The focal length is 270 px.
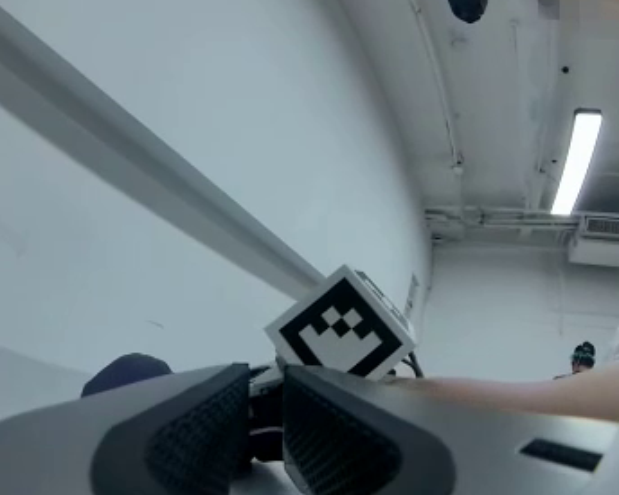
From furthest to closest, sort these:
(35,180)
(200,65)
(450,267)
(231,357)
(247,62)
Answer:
(450,267), (231,357), (247,62), (200,65), (35,180)

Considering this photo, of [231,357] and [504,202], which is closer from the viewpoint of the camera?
[231,357]

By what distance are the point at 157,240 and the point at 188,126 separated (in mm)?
399

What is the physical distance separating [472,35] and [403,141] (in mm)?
1100

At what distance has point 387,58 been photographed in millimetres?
1817

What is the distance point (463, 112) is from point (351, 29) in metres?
1.189

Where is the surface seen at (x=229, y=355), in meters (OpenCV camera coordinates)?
(-0.352, 0.492, 1.144)

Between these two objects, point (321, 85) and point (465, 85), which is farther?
point (465, 85)

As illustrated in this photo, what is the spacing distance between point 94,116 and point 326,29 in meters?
1.397

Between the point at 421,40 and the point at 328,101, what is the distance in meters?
0.965

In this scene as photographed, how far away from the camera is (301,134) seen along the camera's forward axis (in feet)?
4.036

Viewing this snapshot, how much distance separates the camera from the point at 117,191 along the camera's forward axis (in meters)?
0.716

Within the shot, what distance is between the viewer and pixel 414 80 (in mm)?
1911

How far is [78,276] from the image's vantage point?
633 mm

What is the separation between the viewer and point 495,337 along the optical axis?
291.8 centimetres

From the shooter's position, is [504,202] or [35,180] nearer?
[35,180]

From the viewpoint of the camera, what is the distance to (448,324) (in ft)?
10.652

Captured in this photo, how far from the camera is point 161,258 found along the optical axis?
2.826ft

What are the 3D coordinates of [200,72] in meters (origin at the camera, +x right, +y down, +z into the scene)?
(-0.348, -0.585, 0.760)

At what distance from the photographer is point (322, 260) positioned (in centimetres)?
145.3

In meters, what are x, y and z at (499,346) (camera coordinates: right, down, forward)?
(2.258, 1.157, 2.859)

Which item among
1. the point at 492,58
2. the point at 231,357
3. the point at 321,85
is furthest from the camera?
the point at 492,58

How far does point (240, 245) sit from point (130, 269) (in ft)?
1.592
